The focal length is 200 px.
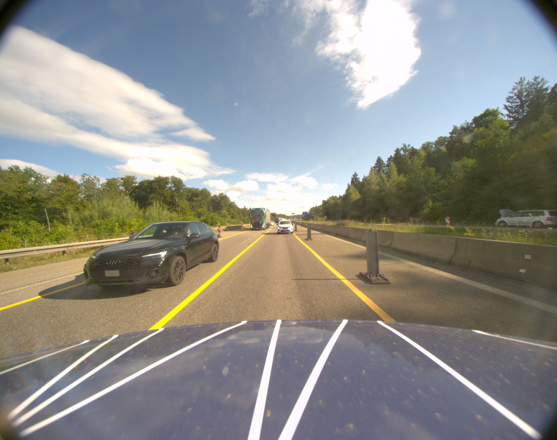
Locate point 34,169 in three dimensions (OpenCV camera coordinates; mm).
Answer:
(-73100, -15592, 58350)

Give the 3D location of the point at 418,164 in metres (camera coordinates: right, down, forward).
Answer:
(30.58, -12.57, 42.91)

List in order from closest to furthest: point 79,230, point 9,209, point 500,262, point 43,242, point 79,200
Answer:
point 500,262
point 43,242
point 79,230
point 9,209
point 79,200

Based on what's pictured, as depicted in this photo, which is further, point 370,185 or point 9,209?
point 370,185

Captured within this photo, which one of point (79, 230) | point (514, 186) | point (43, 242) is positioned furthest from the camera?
point (79, 230)

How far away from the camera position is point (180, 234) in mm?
7418

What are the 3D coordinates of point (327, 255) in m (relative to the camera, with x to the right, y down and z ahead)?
(2.12, 1.50, 8.71)

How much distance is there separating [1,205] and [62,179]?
24070mm

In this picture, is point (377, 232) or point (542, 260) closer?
point (542, 260)

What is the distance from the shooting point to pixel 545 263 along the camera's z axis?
4.06 metres

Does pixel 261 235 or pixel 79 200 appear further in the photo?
pixel 79 200

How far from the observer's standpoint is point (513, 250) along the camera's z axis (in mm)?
4608

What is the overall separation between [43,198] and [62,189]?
670 inches

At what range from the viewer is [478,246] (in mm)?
5465

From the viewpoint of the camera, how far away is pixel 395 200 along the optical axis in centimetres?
4261

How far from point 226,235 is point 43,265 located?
15531 mm

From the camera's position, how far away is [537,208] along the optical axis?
20.7 metres

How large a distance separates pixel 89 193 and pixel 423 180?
78.7 metres

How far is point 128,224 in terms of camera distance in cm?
2708

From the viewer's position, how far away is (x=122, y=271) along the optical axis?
13.4 ft

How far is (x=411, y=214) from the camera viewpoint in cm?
4181

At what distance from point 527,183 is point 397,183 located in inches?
957

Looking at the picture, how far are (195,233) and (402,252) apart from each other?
8.53 m
